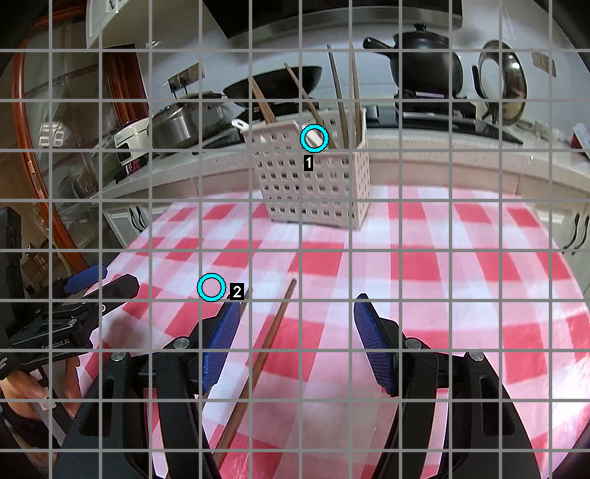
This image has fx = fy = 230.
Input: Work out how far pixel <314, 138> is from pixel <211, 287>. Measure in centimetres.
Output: They're about 21.4 cm apart.
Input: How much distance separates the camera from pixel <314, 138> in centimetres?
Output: 24.3 cm from the camera.
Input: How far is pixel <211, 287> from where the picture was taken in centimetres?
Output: It's roughly 26.0 cm from the lens.
